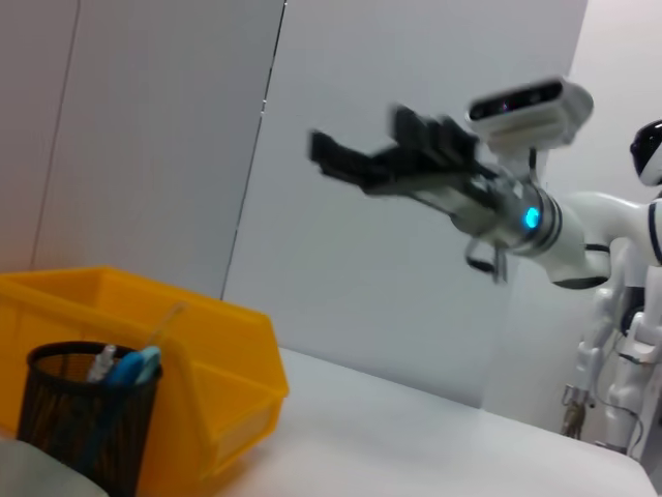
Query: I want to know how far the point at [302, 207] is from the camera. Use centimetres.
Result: 89.9cm
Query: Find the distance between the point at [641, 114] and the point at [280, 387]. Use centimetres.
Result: 212.6cm
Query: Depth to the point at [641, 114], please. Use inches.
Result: 88.0in
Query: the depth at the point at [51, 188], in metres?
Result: 0.550m
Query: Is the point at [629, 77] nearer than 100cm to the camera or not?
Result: nope
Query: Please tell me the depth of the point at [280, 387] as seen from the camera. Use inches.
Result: 21.8in
